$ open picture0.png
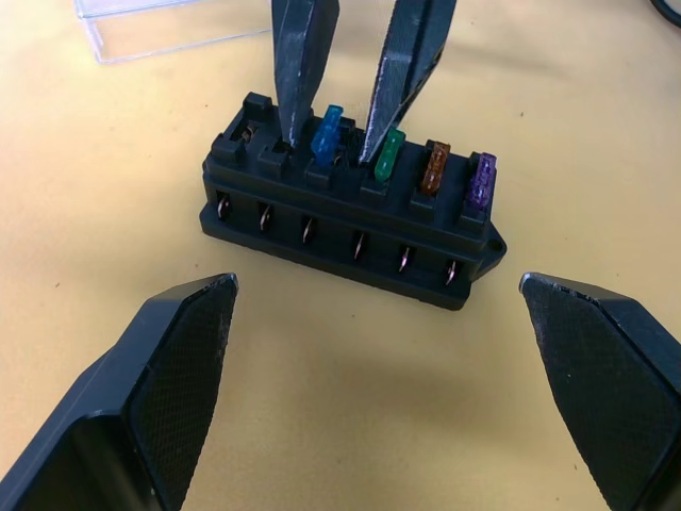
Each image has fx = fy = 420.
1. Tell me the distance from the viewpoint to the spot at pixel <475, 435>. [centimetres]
11.6 cm
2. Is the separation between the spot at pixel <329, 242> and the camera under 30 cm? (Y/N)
Y
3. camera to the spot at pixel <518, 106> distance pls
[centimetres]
19.4 cm
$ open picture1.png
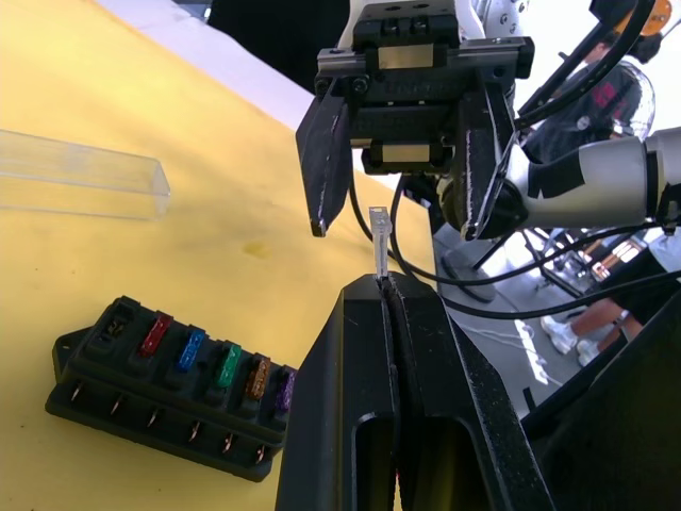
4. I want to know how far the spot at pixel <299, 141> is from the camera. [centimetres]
15.1 cm
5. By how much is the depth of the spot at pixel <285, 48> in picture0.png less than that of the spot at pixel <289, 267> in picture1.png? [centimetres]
18.3 cm
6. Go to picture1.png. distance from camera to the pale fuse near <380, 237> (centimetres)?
10.1 cm
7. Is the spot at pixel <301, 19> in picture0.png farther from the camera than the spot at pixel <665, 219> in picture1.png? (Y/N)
N
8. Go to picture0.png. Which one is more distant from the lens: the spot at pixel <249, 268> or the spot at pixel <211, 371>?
the spot at pixel <249, 268>
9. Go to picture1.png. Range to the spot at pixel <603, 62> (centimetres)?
17.8 cm
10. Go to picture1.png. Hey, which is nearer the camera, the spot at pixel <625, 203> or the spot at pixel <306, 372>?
the spot at pixel <306, 372>
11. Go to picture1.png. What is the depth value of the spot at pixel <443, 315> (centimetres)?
7.1 cm
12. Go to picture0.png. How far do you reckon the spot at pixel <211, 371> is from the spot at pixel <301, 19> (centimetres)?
9.9 cm
